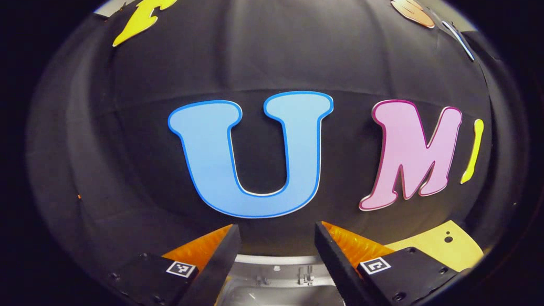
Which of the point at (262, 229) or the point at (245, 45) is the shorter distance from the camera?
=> point at (245, 45)
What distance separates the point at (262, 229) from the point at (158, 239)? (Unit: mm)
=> 416
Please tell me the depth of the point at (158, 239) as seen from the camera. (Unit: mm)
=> 440
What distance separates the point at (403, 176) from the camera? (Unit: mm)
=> 326
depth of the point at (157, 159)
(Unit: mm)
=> 358
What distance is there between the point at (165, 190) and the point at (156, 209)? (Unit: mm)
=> 126
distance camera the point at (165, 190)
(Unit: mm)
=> 393
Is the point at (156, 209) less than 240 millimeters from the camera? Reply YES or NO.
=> NO
